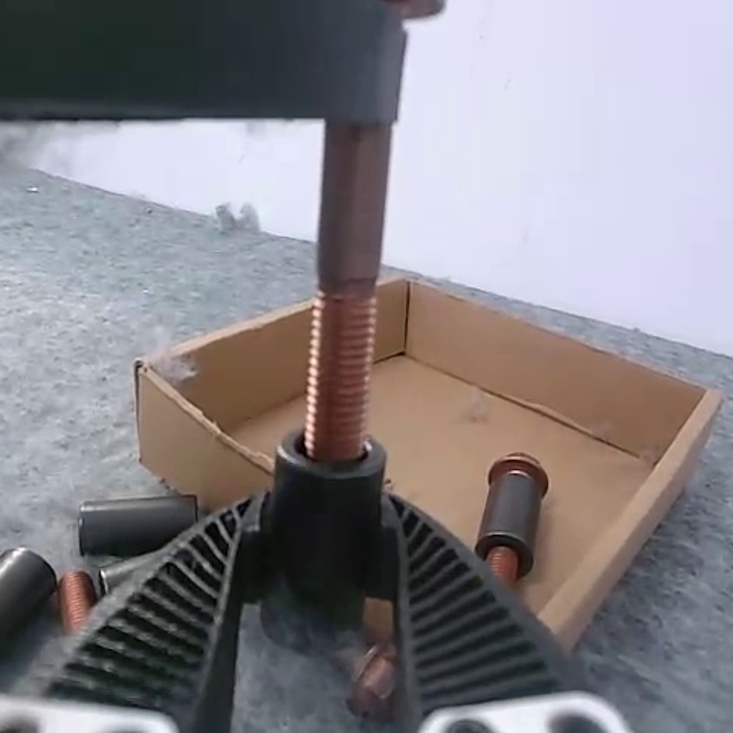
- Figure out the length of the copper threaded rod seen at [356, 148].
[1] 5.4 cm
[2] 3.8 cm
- [1] 5.4 cm
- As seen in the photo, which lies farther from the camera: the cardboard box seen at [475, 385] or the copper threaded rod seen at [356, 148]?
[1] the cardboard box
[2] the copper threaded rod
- [1] the cardboard box
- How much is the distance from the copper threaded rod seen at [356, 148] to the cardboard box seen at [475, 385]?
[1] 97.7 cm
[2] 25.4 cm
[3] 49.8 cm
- [2] 25.4 cm
